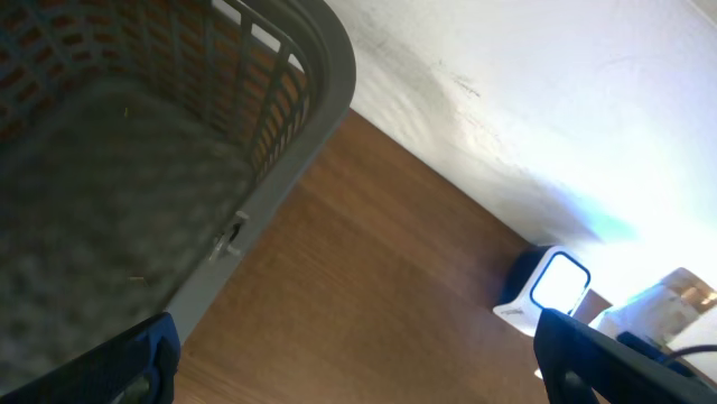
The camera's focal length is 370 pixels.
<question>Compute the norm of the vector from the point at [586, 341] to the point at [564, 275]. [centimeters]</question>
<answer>51.4 centimeters</answer>
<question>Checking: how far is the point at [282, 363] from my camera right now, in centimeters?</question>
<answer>44.7 centimeters</answer>
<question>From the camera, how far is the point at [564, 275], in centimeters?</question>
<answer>52.2 centimeters</answer>
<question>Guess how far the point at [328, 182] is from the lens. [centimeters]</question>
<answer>52.9 centimeters</answer>
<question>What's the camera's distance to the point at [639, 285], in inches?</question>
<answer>22.4 inches</answer>
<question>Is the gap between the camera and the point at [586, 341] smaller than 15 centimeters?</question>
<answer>Yes</answer>
